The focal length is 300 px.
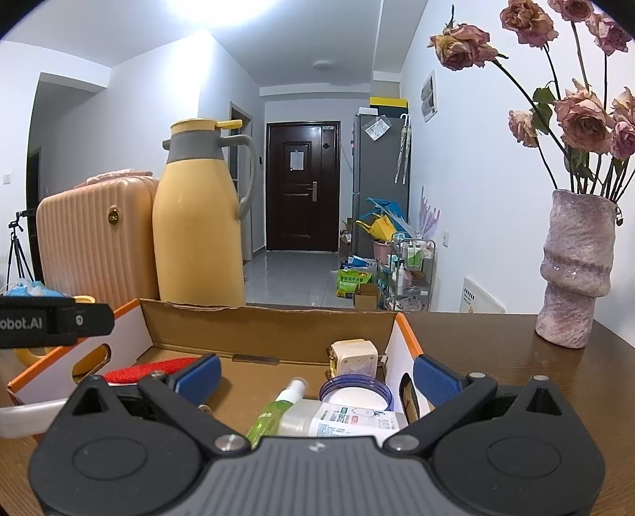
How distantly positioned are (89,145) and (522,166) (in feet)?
12.711

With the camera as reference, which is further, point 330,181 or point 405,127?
point 330,181

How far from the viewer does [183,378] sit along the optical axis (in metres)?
0.093

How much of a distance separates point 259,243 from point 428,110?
3182 millimetres

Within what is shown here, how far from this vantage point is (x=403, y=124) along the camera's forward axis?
8.190 feet

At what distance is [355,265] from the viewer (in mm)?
2801

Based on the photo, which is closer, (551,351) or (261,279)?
(551,351)

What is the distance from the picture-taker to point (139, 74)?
208.2 centimetres

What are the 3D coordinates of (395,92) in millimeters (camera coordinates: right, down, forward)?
(925, -2326, 2901)

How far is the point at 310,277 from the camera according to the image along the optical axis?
3.445m

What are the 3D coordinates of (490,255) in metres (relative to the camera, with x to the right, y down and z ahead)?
(0.713, -0.129, 1.077)

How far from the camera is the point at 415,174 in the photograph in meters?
2.403

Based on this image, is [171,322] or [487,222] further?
[487,222]

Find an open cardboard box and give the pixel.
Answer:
(274, 329)

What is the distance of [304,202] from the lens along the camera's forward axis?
4454 mm

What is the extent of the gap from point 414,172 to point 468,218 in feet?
4.410

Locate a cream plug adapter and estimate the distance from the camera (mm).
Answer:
(353, 357), 281 mm

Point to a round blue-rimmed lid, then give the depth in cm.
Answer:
(355, 397), 26.6 cm

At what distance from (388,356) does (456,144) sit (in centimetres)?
154.9

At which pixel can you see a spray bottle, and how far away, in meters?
(271,416), 0.205 meters

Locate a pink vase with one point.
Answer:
(575,266)

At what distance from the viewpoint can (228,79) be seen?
2701 mm
